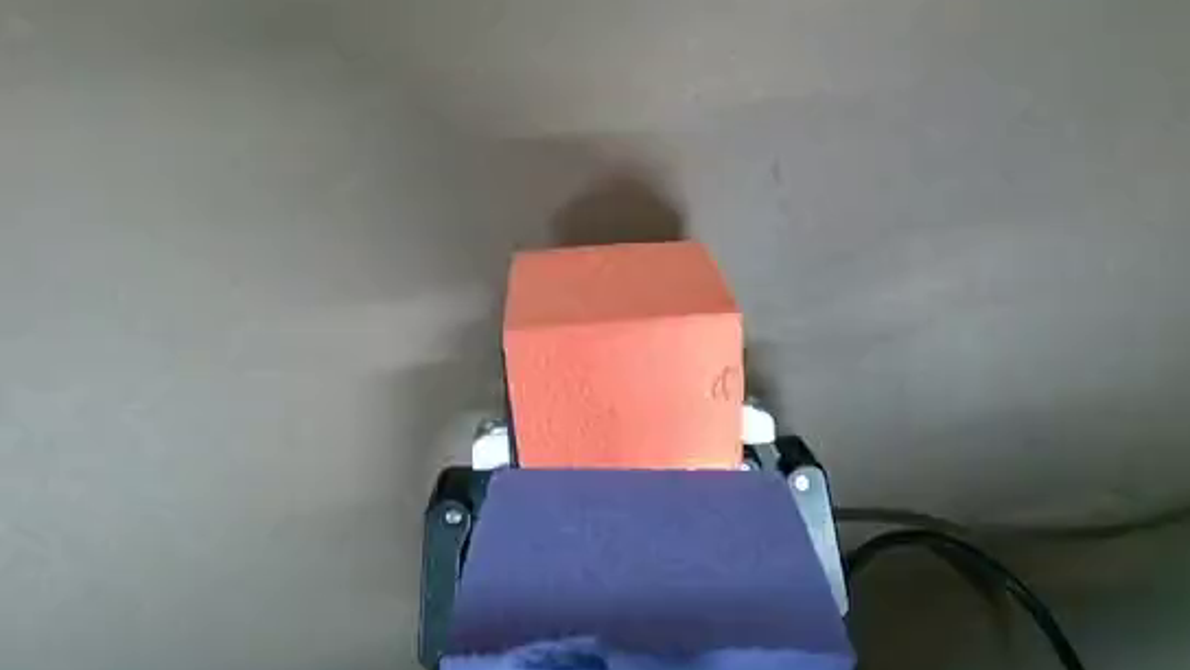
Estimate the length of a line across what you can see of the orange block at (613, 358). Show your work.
Physical size ≈ 5.4 cm
Opposite edges: (507, 363), (743, 353)
Apparent size = √((743 - 507)² + (363 - 353)²) = 236 px
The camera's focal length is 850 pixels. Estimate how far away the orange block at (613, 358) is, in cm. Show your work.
Distance from the camera = focal length · physical size / apparent size = 850 · 5.4 / 236 = 19.4 cm
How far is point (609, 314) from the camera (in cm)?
19.9
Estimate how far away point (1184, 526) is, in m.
0.358
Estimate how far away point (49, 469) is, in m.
0.284
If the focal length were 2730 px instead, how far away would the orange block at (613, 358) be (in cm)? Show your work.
Distance from the camera = focal length · physical size / apparent size = 2730 · 5.4 / 236 = 62.5 cm
